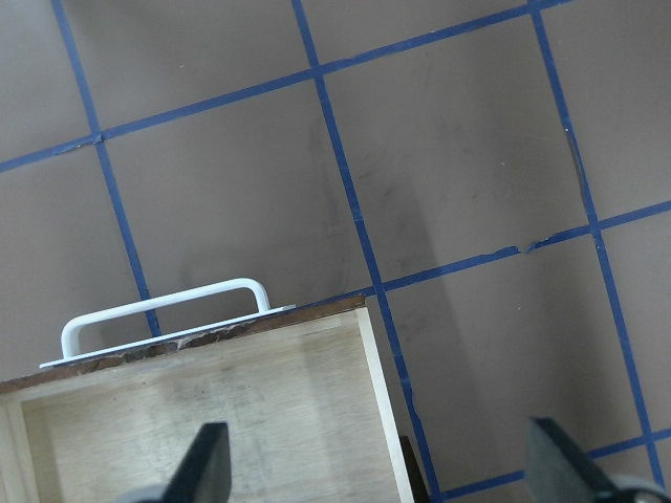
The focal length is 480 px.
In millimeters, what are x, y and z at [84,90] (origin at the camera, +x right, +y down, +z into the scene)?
(-275, -169, 517)

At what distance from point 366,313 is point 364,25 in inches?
12.66

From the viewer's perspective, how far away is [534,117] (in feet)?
1.690

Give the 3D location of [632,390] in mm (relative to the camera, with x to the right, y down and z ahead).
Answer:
(317, 155, 526)

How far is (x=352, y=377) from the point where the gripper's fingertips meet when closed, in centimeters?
25.5

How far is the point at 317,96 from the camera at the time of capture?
516mm

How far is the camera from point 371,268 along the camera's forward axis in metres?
0.523

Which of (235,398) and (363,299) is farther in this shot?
(235,398)

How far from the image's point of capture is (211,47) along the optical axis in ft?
1.688

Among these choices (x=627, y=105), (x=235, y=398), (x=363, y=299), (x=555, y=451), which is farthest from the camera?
(x=627, y=105)

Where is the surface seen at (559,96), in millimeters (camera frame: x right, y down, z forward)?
(231, -161, 514)

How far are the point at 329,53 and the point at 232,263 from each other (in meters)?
0.247

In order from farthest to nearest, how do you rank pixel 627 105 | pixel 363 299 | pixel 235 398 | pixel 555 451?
pixel 627 105 → pixel 235 398 → pixel 363 299 → pixel 555 451

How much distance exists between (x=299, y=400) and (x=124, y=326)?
238 millimetres

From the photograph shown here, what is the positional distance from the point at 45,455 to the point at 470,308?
0.422 meters

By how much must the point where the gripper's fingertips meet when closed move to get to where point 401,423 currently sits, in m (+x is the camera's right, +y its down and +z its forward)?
(0.054, 0.132, 0.370)

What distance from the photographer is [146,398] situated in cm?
41.8

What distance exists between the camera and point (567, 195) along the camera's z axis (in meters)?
0.518

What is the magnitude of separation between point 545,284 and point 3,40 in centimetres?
63.9

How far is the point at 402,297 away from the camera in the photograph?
52.4cm

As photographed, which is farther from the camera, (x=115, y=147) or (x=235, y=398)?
(x=115, y=147)

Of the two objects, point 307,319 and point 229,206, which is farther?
point 229,206

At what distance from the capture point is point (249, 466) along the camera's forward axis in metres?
0.409

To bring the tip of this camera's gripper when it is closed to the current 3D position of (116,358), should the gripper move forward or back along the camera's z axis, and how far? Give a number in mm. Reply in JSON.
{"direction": "forward", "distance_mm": 191}

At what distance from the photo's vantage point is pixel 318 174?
0.519 m

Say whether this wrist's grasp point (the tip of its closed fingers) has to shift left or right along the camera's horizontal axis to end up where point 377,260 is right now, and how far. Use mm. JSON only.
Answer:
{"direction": "right", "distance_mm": 28}

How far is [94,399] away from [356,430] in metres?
0.226
